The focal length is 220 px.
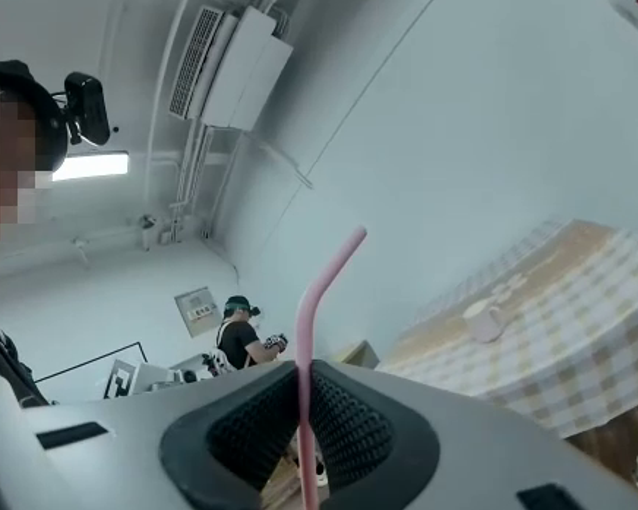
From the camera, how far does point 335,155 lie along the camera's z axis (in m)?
1.35

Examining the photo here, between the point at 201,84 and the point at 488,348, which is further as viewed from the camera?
the point at 201,84

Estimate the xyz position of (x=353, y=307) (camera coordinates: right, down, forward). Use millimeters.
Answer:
(251, 383, 1575)

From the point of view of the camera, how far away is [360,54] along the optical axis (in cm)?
104.8

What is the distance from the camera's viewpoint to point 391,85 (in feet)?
3.36

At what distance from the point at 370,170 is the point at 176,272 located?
2.54m

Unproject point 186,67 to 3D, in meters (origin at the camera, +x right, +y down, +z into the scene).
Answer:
(-0.987, -1.431, 1.205)

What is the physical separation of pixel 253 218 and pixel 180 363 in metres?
1.74

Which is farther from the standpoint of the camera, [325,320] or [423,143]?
[325,320]

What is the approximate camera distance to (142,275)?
86.45 inches

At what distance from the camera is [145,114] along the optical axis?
1556mm

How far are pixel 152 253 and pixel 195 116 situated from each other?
182.3 cm

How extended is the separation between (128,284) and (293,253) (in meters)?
2.02

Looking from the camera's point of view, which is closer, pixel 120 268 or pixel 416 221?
pixel 416 221

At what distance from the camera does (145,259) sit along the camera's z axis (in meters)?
2.32

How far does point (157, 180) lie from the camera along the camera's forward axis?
198.8 cm

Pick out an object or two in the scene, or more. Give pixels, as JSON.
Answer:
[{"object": "thin pink bendy plastic straw", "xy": [305, 322]}]

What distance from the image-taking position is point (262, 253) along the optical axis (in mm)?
2153
